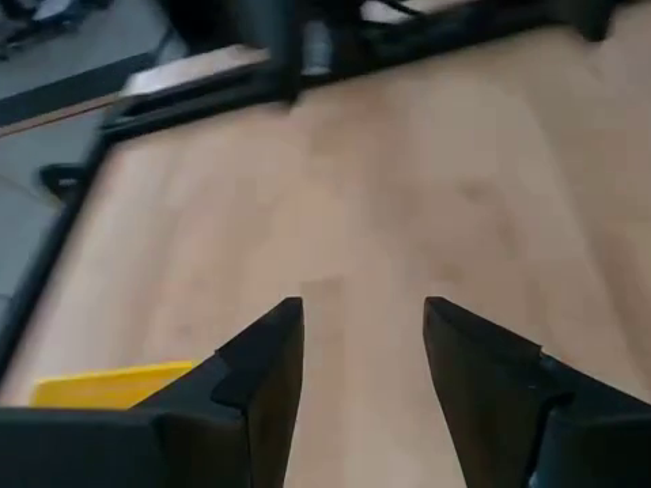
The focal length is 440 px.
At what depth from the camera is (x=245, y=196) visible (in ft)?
1.563

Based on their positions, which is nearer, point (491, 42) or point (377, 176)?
point (377, 176)

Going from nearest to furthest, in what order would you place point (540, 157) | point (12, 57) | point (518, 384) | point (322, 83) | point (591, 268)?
point (518, 384) < point (591, 268) < point (540, 157) < point (322, 83) < point (12, 57)

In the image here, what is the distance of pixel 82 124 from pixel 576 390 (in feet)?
9.746

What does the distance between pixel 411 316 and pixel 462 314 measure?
0.247m

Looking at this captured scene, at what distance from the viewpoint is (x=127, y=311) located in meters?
0.432

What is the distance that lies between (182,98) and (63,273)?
0.926 feet

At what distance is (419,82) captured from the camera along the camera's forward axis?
1.624 ft

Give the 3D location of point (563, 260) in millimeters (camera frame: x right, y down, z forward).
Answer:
(175, 12, 323)

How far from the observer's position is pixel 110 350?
409 mm

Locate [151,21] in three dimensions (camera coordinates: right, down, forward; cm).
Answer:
(-125.4, -160.5, 316.0)

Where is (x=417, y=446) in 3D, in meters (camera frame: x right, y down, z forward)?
(0.059, 0.130, 0.281)

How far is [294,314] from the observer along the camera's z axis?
9.2 centimetres

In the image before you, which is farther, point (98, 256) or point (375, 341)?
point (98, 256)

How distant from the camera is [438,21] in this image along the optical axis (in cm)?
51.2

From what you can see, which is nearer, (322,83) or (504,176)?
(504,176)

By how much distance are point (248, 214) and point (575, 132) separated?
12.50 inches

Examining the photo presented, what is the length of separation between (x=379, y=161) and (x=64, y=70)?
11.394 ft

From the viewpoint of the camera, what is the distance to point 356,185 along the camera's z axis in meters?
0.434

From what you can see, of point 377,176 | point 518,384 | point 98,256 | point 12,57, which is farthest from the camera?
point 12,57

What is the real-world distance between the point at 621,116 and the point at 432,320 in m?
0.387

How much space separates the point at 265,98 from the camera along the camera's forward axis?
1.847ft

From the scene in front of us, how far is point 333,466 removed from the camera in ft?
0.948
